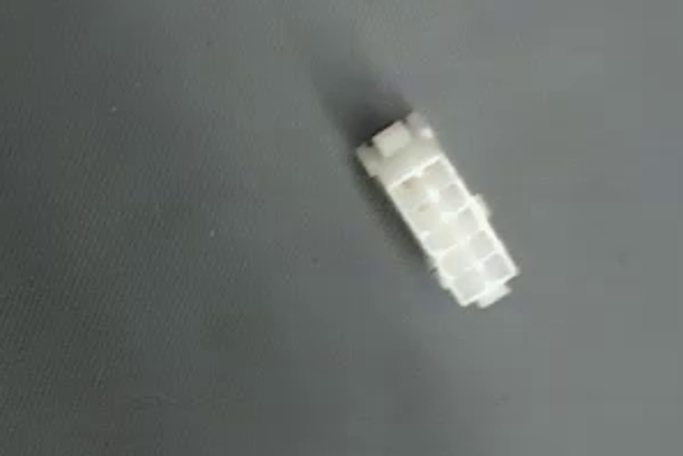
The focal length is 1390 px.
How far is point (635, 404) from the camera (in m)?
0.233
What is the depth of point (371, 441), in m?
0.233
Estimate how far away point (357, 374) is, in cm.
23.0
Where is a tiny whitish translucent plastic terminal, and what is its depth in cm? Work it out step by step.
Location: (474, 266)
Opposite edges: (387, 129), (499, 298)
Size in pixels = √((499 − 387)² + (298 − 129)²) = 203 px
True size ≈ 3.0 cm
Depth = focal length × true size ÷ size in pixels = 1390 × 3.0 ÷ 203 = 20.5 cm
